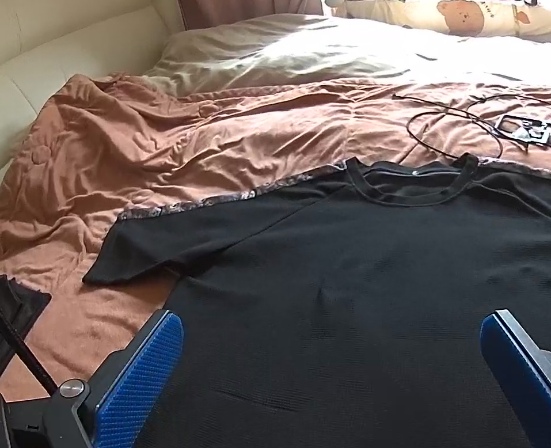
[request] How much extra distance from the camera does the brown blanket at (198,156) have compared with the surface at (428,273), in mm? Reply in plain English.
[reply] My estimate is 358 millimetres.
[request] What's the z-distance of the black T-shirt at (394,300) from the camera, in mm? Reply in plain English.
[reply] The black T-shirt at (394,300) sits about 351 millimetres away.
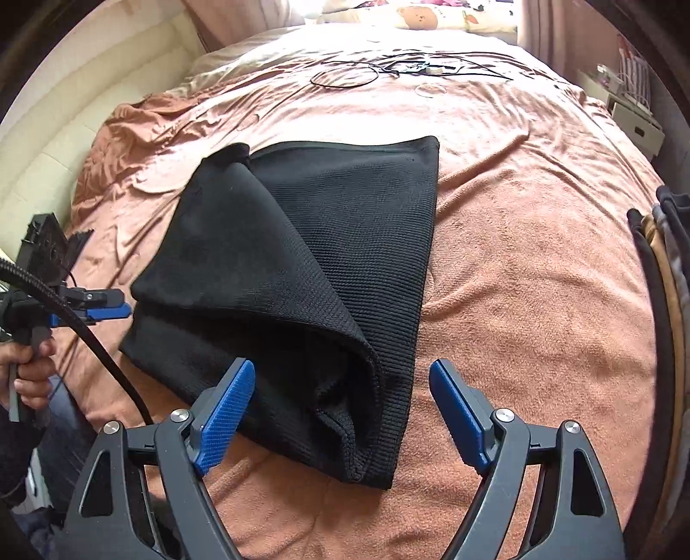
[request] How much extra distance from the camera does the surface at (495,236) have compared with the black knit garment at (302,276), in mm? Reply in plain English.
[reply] My estimate is 36 millimetres.
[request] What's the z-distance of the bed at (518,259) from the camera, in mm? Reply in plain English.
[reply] The bed at (518,259) sits about 201 millimetres away.
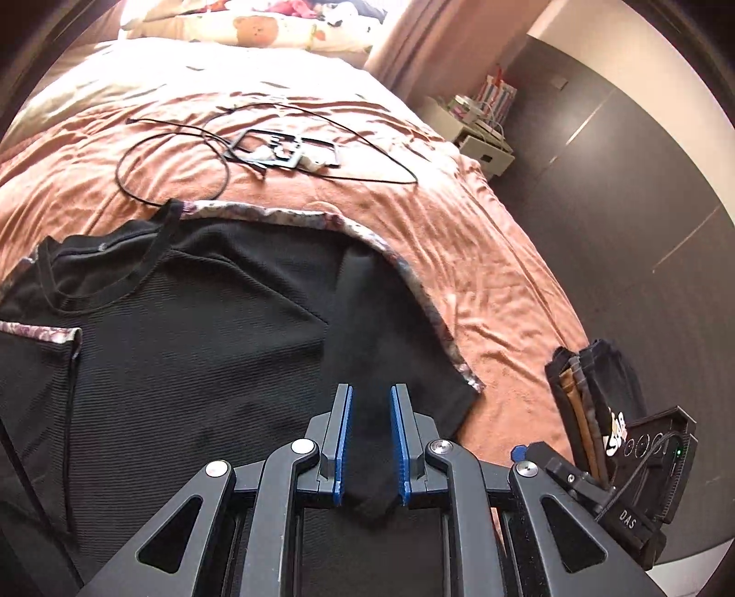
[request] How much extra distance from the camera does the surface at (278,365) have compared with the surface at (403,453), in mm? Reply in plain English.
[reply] My estimate is 148 millimetres.
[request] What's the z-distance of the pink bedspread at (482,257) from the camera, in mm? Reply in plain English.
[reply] The pink bedspread at (482,257) sits about 404 millimetres away.
